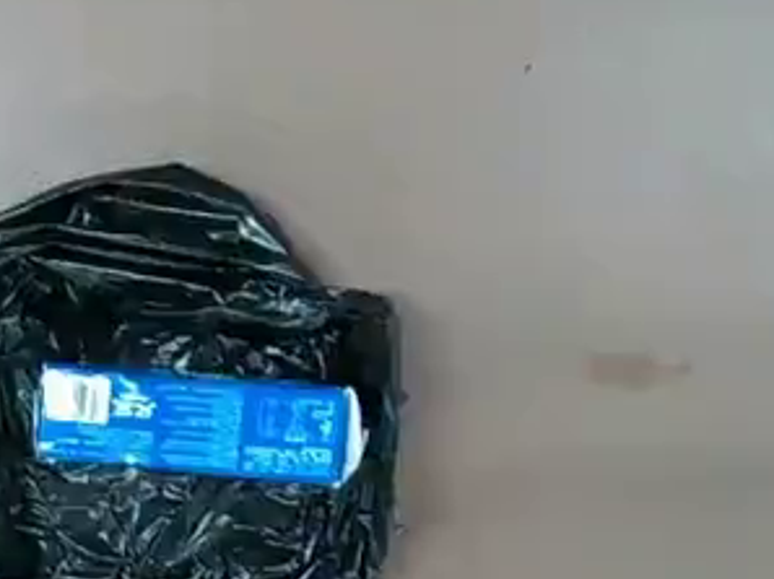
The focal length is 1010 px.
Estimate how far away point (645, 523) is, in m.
0.644
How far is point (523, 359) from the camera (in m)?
0.626
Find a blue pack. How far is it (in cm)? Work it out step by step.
Pixel: (149, 419)
Edge pixels: (35, 409), (363, 439)
Size in the image = sqrt((363 - 35)^2 + (439 - 409)^2) = 329 px
Actual size ≈ 18.7 cm
Distance = focal length * actual size / size in the image = 1010 * 18.7 / 329 = 57.4 cm
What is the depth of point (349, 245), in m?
0.616
